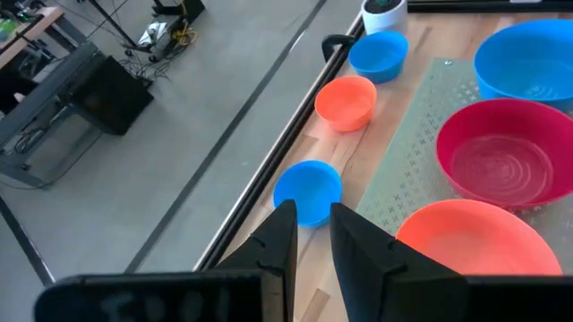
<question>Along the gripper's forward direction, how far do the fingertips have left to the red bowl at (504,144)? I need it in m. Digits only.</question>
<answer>0.199</answer>
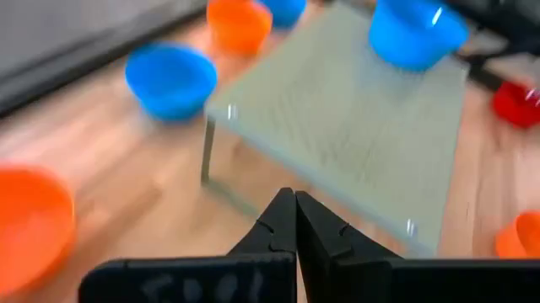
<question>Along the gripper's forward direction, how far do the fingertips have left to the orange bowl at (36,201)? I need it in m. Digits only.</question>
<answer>0.147</answer>
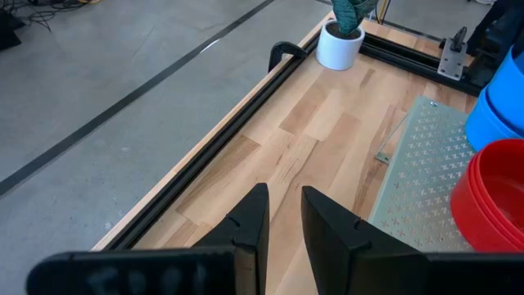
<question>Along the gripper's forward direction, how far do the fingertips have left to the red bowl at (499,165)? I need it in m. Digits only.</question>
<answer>0.139</answer>
